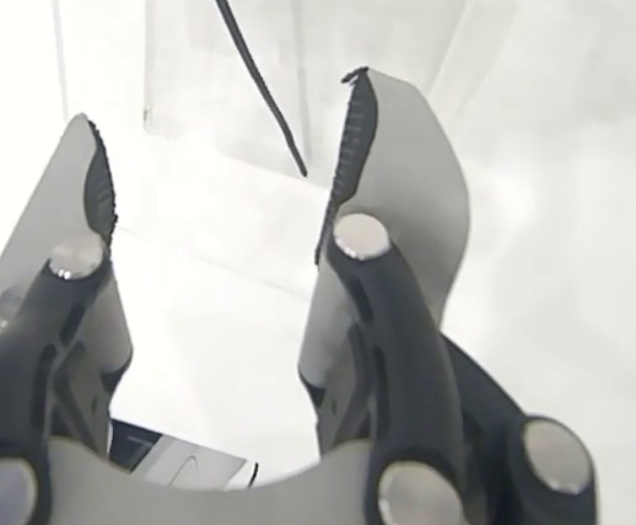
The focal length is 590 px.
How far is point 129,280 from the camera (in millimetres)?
254

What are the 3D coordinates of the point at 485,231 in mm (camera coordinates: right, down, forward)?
(51, -13, 184)

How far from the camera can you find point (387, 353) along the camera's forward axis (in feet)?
0.25

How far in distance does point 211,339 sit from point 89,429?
19.2 centimetres

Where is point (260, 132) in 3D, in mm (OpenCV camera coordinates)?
(-17, -43, 175)

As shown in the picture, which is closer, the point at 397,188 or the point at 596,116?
the point at 397,188

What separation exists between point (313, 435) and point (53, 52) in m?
0.22

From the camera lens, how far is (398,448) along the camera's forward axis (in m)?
0.07

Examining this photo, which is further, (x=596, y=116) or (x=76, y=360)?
(x=596, y=116)

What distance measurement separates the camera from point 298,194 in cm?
19.1

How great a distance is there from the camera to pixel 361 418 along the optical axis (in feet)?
0.26

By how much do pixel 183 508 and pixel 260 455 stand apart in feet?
0.89

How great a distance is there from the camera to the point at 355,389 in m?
0.08

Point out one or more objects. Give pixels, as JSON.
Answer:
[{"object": "clear plate", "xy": [378, 26]}]

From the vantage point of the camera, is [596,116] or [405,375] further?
[596,116]

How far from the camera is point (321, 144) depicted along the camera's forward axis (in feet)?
0.57

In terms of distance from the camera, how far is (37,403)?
0.226ft

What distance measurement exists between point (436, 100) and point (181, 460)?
630 millimetres
